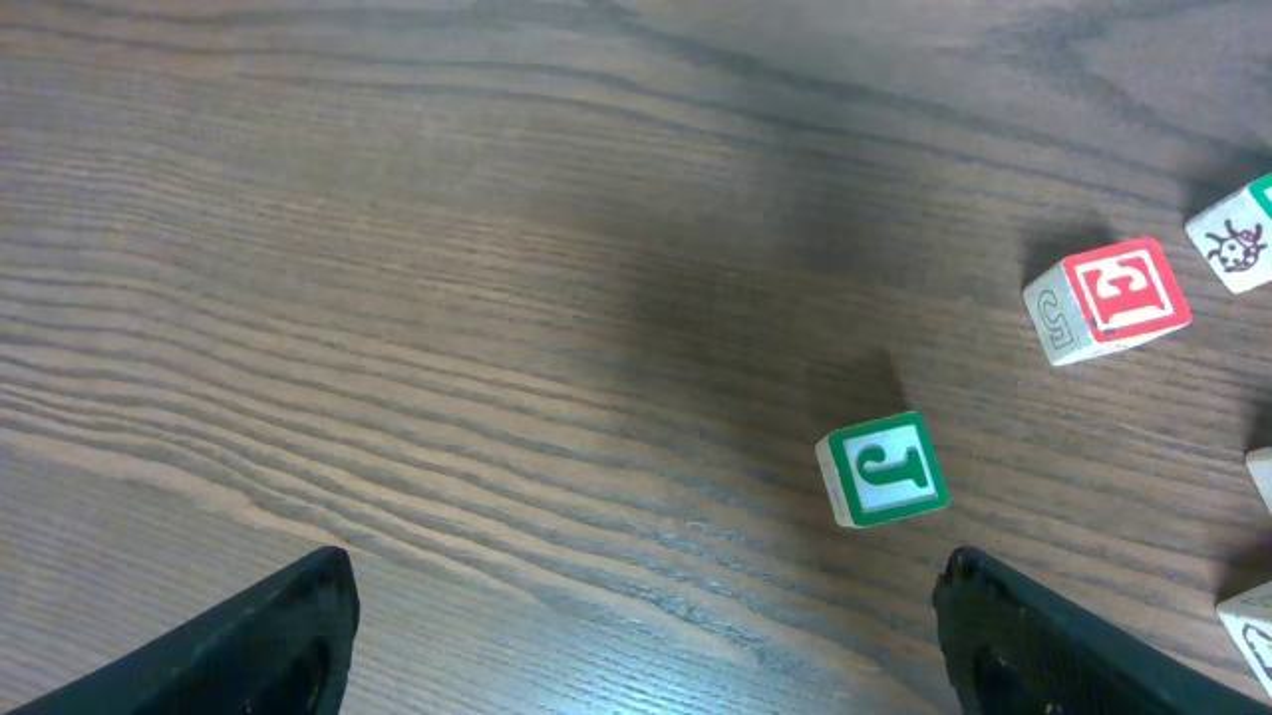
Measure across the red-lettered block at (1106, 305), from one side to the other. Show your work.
True size ~ 3.2 cm
Edge pixels: (1085, 252), (1124, 348)
Size in pixels = sqrt((1124 - 1085)**2 + (348 - 252)**2) = 104 px
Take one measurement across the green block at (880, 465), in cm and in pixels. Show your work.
True size ~ 2.9 cm
Edge pixels: (869, 423), (894, 519)
Size in pixels = sqrt((894 - 869)**2 + (519 - 423)**2) = 99 px
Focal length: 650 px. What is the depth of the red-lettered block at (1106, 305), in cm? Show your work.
Distance from the camera = focal length * true size / size in pixels = 650 * 3.2 / 104 = 20.0 cm
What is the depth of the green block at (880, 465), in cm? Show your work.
Distance from the camera = focal length * true size / size in pixels = 650 * 2.9 / 99 = 19.0 cm
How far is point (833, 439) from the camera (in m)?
0.200
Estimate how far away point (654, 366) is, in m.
0.243
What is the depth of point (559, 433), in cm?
24.2
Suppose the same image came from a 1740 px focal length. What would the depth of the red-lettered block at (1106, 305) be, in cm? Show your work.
Distance from the camera = focal length * true size / size in pixels = 1740 * 3.2 / 104 = 53.5 cm
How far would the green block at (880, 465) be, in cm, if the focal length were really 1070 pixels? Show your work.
Distance from the camera = focal length * true size / size in pixels = 1070 * 2.9 / 99 = 31.3 cm
